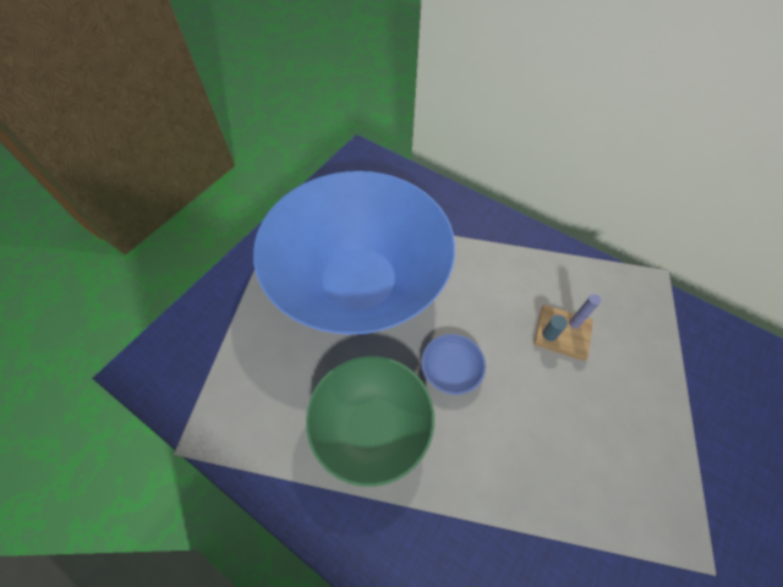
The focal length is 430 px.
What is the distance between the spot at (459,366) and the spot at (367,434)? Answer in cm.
14 centimetres
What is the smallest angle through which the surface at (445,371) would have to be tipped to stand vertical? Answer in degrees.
90 deg
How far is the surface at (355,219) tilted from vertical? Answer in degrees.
42 deg
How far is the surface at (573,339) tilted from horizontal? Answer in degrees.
0 deg
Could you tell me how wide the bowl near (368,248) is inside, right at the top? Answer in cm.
25 centimetres
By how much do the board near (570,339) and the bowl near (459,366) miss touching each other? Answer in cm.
7 centimetres
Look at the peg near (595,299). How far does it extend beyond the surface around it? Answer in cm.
7 centimetres
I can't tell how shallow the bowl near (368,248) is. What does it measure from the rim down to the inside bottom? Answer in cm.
8 centimetres
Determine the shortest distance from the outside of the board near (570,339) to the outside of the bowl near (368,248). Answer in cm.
14 centimetres
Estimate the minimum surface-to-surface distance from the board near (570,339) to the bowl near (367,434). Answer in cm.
17 centimetres
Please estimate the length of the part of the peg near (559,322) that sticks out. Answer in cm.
4 centimetres
